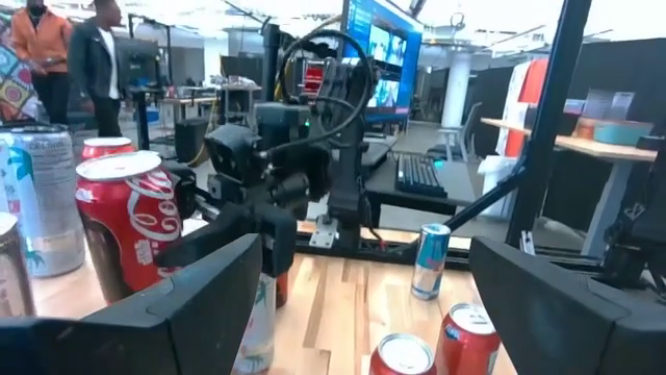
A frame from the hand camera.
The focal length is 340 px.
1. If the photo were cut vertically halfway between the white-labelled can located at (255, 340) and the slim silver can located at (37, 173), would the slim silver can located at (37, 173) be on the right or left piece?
left
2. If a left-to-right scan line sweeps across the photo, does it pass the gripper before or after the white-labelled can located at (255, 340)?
after
